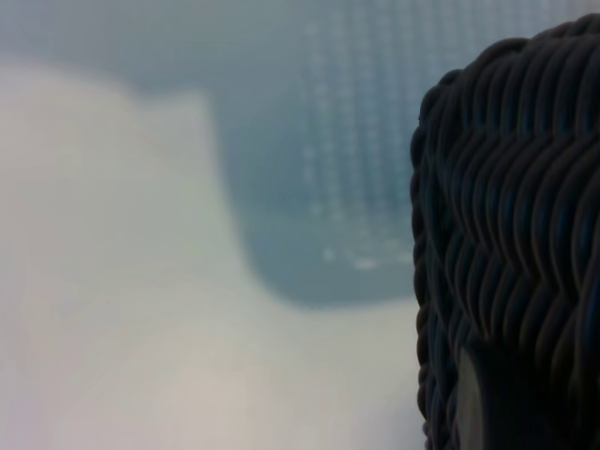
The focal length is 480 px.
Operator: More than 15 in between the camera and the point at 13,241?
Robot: no
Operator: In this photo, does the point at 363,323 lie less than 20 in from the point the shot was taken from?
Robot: yes
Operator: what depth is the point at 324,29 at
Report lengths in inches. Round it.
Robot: 8 in
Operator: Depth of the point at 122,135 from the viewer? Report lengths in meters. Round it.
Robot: 0.18 m
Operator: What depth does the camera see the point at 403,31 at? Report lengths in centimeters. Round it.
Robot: 20 cm
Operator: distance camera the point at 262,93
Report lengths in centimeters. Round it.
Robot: 19 cm
